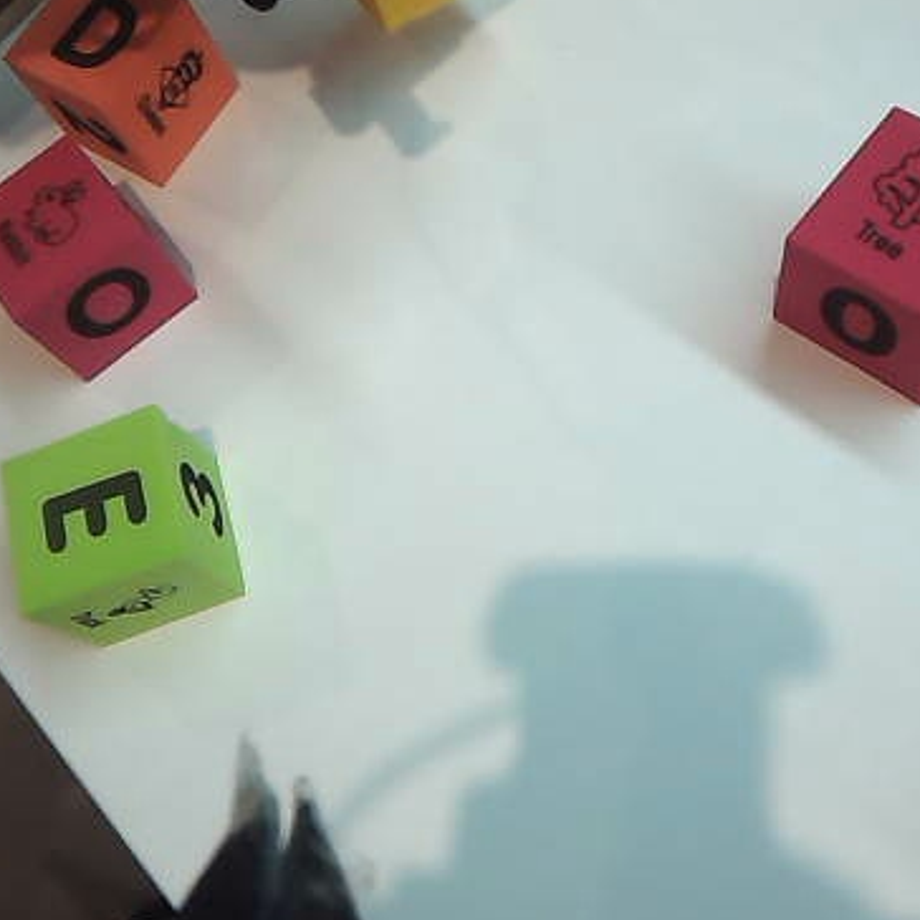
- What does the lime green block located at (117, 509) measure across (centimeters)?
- Approximately 6.6 centimeters
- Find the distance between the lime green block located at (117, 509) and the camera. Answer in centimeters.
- Approximately 33.0 centimeters
